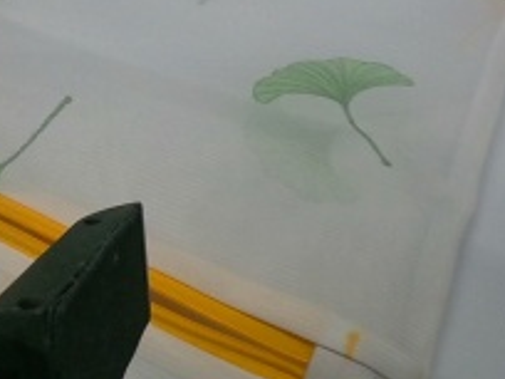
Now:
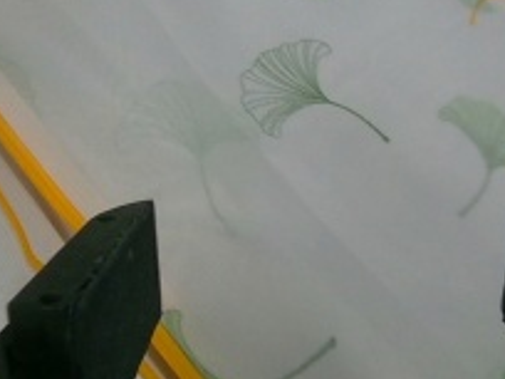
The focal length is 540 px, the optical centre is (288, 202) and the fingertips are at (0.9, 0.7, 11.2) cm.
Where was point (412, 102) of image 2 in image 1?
out of view
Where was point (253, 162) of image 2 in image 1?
out of view
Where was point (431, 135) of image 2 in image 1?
out of view
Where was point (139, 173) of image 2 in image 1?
out of view
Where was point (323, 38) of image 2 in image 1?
out of view
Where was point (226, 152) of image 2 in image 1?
out of view
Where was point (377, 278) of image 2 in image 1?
[125, 63]
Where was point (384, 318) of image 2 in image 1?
[137, 85]
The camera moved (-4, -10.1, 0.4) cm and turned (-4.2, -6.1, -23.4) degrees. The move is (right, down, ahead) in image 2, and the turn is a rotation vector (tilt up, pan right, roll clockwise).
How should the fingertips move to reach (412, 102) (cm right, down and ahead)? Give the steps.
Same point in image 1: out of view, so can't triangulate
Depth ≈ 22.0 cm
Right of the camera = (x - centre x) * depth / focal length = (412 - 288) * 22.0 / 540 = 5.1 cm
Down from the camera = (y - centre y) * depth / focal length = (102 - 202) * 22.0 / 540 = -4.1 cm
From the fingertips = (right, down, depth) - fingertips = (5.1, -4.1, 22.0) - (0.9, 0.7, 11.2) = (4.2, -4.8, 10.8) cm
Between the fingers? no
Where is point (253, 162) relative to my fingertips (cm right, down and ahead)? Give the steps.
Same point in image 1: out of view, so can't triangulate
Depth ≈ 18.8 cm
Right of the camera = (x - centre x) * depth / focal length = (253 - 288) * 18.8 / 540 = -1.2 cm
Down from the camera = (y - centre y) * depth / focal length = (162 - 202) * 18.8 / 540 = -1.4 cm
From the fingertips = (right, down, depth) - fingertips = (-1.2, -1.4, 18.8) - (0.9, 0.7, 11.2) = (-2.1, -2.1, 7.6) cm
Between the fingers? no
